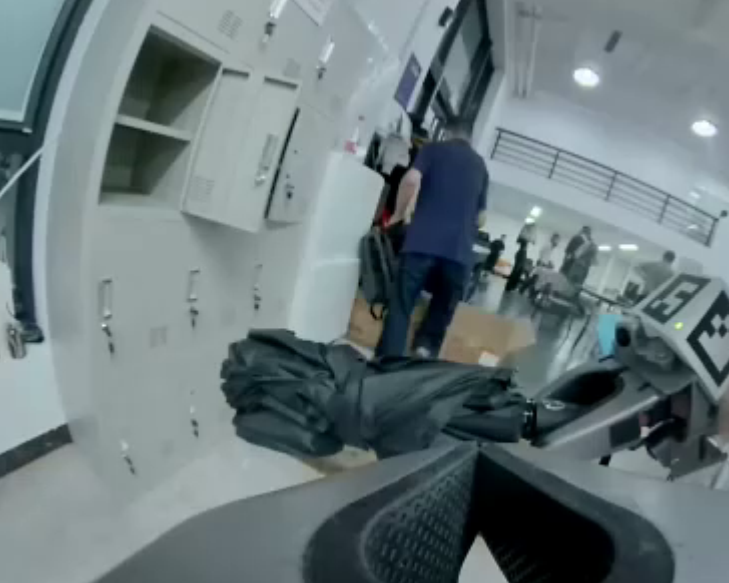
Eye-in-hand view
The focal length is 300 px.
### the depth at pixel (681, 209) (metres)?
The camera is 3.70 metres from pixel (681, 209).

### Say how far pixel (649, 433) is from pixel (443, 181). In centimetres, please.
My estimate is 142 centimetres.

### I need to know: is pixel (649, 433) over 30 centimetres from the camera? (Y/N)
N.

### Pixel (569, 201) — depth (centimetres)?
Somewhere near 484 centimetres.

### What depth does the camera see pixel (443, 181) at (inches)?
55 inches or so.

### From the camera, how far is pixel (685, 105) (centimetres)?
The depth is 268 centimetres.

